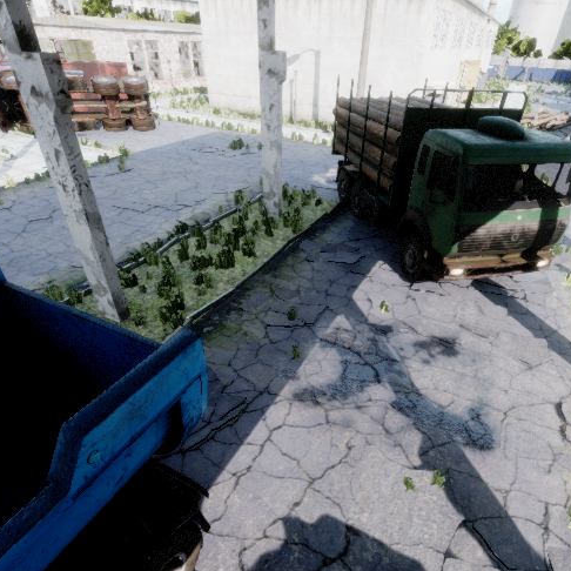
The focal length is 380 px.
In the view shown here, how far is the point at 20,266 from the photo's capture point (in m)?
10.7

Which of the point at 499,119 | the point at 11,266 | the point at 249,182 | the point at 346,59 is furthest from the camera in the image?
the point at 346,59

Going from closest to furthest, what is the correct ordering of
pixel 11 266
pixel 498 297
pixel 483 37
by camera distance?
pixel 498 297 → pixel 11 266 → pixel 483 37

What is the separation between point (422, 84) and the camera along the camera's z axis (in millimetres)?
25173

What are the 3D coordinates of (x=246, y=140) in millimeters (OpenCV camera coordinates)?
(-2289, -8687, 24004)

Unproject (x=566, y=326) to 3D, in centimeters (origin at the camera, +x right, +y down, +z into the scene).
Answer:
(672, 98, 845)

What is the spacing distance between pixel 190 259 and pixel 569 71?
297 ft

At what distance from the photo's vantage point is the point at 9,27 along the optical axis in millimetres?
5964

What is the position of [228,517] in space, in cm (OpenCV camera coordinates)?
(-76, 315, 489)

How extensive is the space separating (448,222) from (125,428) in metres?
7.52

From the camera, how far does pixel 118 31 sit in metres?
34.9

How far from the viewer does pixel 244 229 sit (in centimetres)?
1230

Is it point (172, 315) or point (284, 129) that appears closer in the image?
point (172, 315)

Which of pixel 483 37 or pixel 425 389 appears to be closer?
pixel 425 389

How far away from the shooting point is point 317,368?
730cm

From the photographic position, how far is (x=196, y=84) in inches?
1732

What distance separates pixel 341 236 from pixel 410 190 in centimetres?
333

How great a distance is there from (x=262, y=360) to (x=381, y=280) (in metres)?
4.34

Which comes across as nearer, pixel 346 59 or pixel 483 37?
pixel 346 59

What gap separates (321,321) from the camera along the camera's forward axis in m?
8.60

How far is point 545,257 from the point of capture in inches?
337

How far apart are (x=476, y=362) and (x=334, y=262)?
194 inches

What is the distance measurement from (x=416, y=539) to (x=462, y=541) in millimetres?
628
